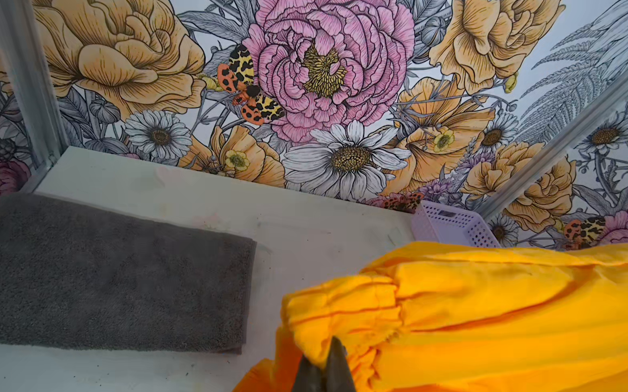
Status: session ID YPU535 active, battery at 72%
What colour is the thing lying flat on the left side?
Dark grey
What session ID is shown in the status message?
The session ID is YPU535.
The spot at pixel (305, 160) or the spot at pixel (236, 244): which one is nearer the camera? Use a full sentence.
Weighing the spot at pixel (305, 160) against the spot at pixel (236, 244) for camera distance, the nearer is the spot at pixel (236, 244).
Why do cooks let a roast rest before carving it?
Resting helps the meat hold on to its juices, so less runs out when it is sliced.
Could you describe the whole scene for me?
A pale work surface stands in front of a backdrop covered in large illustrated flowers and butterflies. A folded dark grey towel lies on the left, while bright yellow-orange fabric fills the lower right near a dark gripper. A small lavender basket sits at the back of the table, partly hidden by the fabric.
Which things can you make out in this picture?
There is a folded dark grey towel, bright yellow-orange fabric, a small lavender basket, a pale tabletop, dark gripper tips and a floral backdrop.
